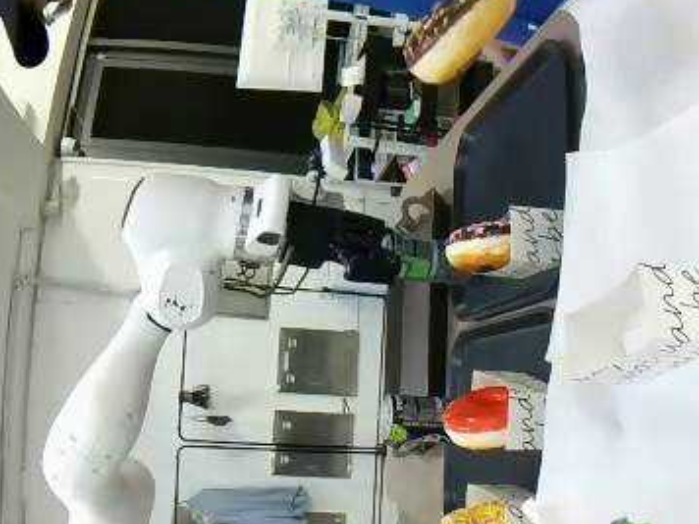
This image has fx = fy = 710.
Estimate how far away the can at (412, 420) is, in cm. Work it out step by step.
Actual size ~ 8.5 cm
Edge pixels: (412, 395), (412, 452)
Size in the image = 452 - 395 = 57 px
Distance = focal length * actual size / size in the image = 710 * 8.5 / 57 = 105.9 cm
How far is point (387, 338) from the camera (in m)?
1.235
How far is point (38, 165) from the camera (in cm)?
440.2
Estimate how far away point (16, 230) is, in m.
4.218
